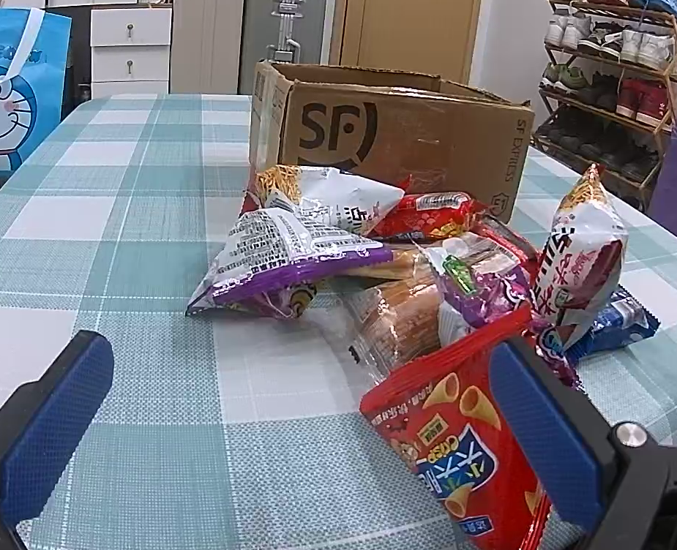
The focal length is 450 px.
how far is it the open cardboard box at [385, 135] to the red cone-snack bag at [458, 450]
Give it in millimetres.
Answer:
274
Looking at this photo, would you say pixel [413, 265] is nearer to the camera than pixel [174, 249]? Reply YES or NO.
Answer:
YES.
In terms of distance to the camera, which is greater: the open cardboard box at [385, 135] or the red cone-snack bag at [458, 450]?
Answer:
open cardboard box
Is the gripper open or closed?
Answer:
It is open
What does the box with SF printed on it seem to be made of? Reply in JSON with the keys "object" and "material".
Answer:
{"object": "SF box", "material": "cardboard"}
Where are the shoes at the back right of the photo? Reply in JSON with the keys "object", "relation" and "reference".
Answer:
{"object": "shoes", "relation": "on", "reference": "shoe rack"}
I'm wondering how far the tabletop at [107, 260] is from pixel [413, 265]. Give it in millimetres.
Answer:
239
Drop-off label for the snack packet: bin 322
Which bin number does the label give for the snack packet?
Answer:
Bin 322
